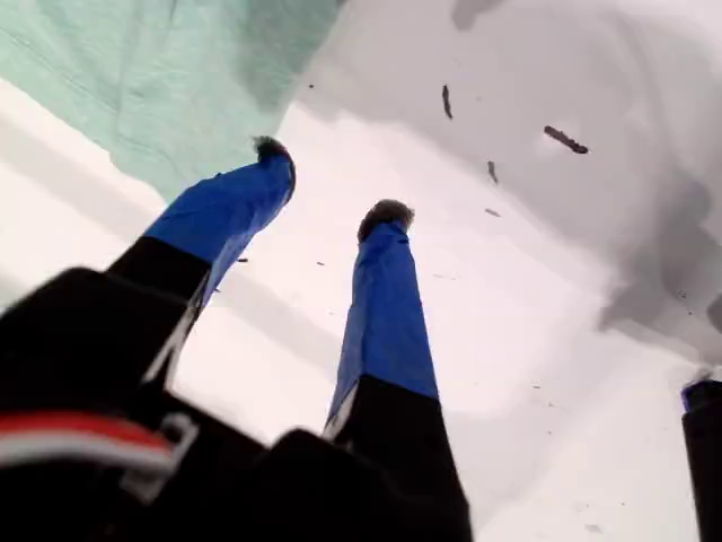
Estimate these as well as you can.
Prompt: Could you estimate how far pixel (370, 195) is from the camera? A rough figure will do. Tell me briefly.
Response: Roughly 22 centimeters.

